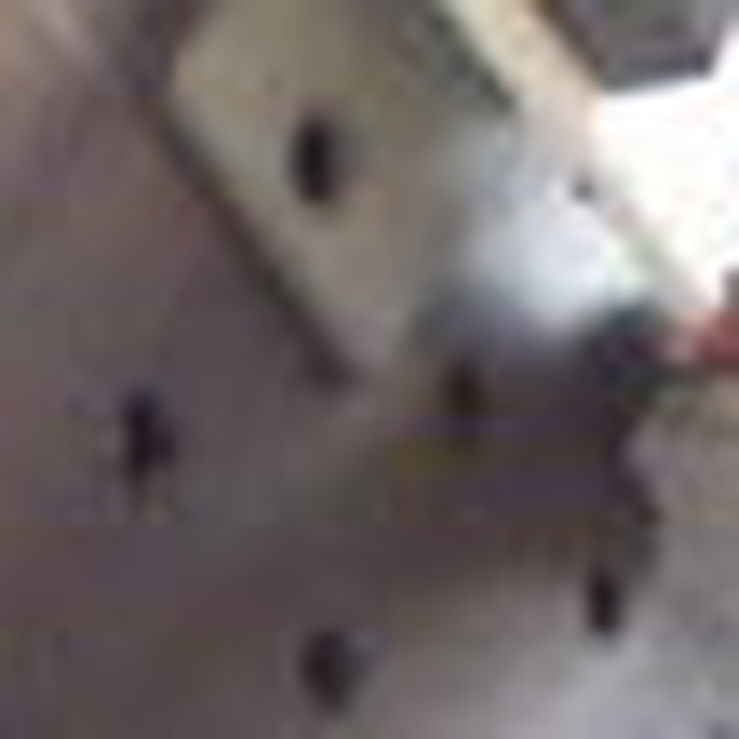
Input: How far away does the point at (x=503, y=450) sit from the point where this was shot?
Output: 14.0 centimetres
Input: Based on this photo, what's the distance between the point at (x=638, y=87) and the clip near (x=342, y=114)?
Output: 2.7 centimetres
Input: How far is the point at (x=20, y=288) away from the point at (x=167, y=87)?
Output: 1.8 centimetres
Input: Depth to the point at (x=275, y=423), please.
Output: 12.5 centimetres
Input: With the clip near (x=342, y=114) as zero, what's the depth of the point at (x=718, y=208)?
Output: 3.3 centimetres
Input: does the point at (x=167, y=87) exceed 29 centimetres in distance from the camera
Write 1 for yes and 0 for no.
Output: 0
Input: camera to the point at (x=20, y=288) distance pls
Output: 11.1 centimetres
